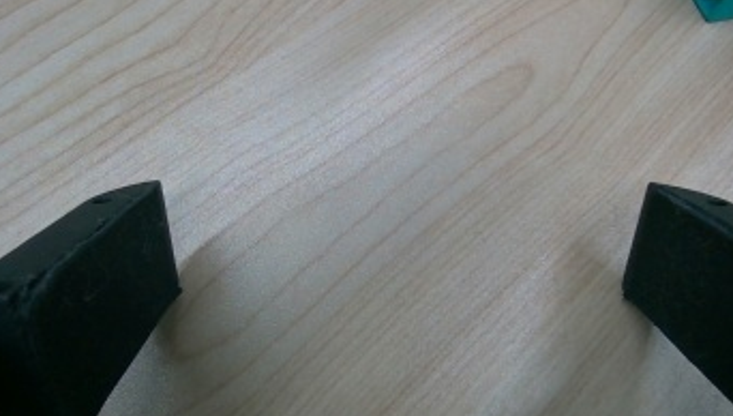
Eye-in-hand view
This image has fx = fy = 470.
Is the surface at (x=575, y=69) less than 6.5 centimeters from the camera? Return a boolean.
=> False
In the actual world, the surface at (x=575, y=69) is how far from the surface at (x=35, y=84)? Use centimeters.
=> Looks like 13.3 centimeters.
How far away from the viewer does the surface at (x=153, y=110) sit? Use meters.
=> Looks like 0.111 meters.
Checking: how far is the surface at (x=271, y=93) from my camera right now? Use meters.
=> I'd say 0.113 meters.
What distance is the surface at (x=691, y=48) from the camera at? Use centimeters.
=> The surface at (x=691, y=48) sits about 11.9 centimeters away.
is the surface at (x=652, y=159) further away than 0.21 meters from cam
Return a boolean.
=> False
